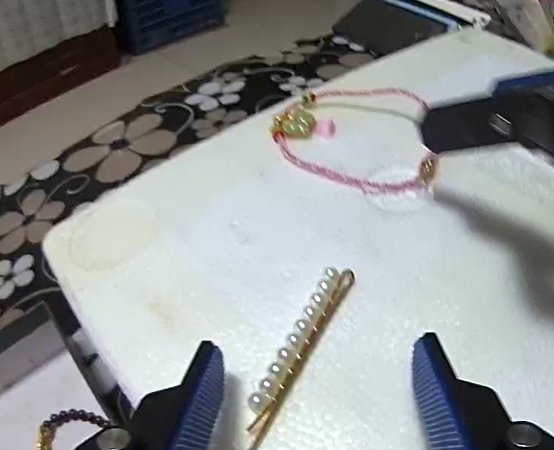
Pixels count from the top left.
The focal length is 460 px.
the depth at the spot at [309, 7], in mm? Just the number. 1925
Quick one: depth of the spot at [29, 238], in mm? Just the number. 323
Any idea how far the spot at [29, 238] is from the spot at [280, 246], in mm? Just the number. 252
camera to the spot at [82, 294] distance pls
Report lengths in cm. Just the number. 16
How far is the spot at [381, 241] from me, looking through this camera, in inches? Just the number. 6
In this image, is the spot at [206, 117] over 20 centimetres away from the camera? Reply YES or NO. YES
